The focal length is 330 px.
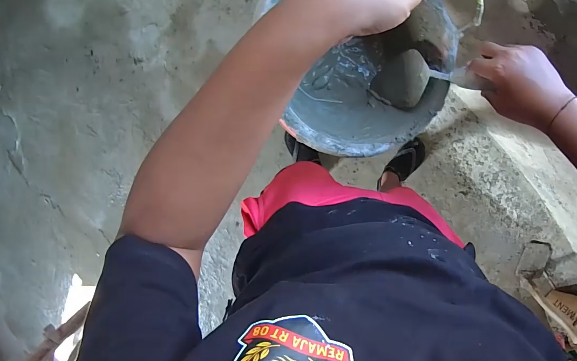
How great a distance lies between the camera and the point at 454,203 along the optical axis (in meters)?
1.312

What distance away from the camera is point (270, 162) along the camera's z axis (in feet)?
4.424

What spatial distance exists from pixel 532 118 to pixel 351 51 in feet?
1.190

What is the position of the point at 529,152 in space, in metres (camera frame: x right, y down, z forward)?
(0.800, -0.116, 0.903)

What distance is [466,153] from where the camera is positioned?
121.4 centimetres

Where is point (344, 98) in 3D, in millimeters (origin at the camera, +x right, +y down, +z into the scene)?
(94, -144, 565)

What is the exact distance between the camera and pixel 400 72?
48.8 centimetres

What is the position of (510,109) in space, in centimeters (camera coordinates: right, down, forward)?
(24.6, -8.8, 31.2)

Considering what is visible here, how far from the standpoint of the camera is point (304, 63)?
0.204 meters

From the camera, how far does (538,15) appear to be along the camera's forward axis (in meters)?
0.374

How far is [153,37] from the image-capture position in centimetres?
126.9

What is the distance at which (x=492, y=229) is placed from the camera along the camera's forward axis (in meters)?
1.291

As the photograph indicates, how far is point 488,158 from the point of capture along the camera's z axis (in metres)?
1.192

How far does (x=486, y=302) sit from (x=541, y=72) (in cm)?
25.5

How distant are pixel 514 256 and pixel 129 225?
1629mm
